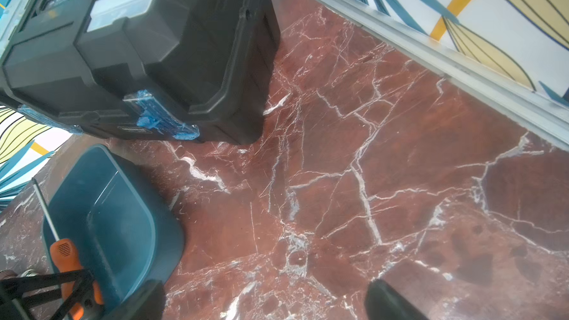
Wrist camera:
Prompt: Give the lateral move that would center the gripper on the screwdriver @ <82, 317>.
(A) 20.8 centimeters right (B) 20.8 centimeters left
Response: (B)

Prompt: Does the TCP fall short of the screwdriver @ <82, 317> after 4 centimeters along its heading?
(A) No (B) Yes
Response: (B)

